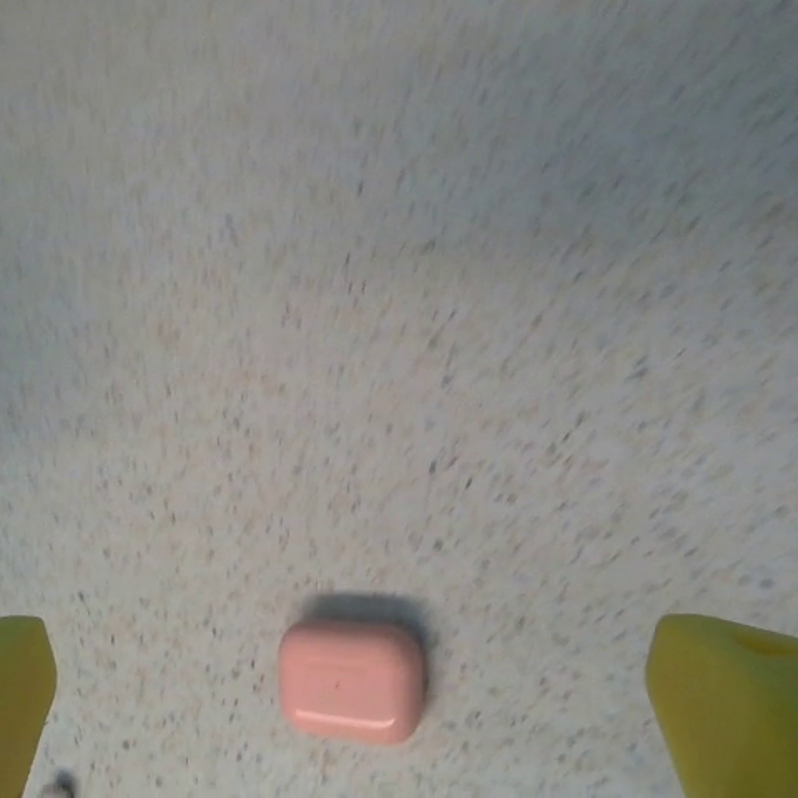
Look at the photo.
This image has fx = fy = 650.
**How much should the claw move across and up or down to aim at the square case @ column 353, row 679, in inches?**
Move 0.2 inches to the right and 5.2 inches down.

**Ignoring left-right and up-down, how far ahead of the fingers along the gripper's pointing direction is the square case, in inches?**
Looks like 4.2 inches.

